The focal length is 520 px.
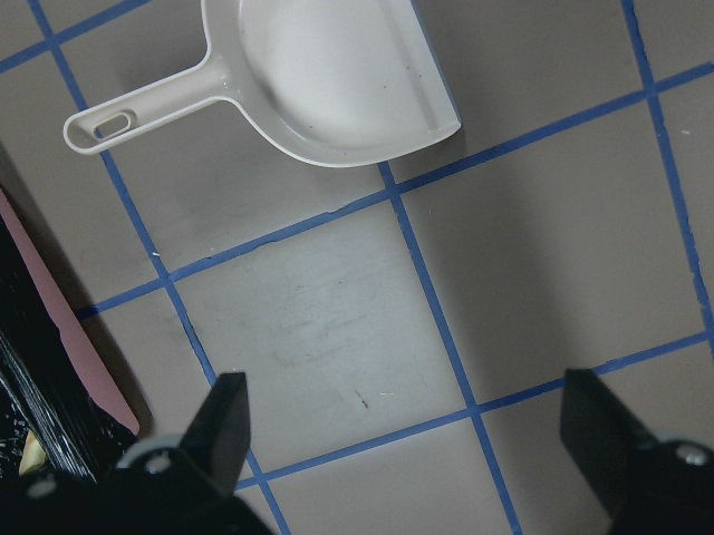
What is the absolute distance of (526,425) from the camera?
0.498 meters

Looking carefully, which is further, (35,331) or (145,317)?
(145,317)

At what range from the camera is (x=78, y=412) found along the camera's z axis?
43.8cm

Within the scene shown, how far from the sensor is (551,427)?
1.632ft

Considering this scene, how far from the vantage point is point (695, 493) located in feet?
0.287

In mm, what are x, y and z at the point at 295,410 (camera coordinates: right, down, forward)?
(-66, 142, 508)

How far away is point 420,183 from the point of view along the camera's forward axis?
472mm

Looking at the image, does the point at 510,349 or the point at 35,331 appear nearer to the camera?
the point at 35,331

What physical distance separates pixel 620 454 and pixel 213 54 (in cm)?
44.7

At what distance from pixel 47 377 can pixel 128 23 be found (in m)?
0.318

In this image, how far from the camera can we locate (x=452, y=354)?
1.615 ft

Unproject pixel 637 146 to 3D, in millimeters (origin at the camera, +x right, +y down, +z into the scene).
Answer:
(247, -107, 461)

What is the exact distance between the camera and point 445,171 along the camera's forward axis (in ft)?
1.540

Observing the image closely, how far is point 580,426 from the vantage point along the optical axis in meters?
0.126

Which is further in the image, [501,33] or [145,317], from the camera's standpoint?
[145,317]

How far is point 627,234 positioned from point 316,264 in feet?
0.943

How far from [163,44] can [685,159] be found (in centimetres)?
48.1

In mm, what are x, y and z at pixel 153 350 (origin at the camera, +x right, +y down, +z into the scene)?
(-205, 83, 506)

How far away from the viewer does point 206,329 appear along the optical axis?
50.1cm

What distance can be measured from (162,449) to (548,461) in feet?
1.595

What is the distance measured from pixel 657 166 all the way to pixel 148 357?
50.9cm
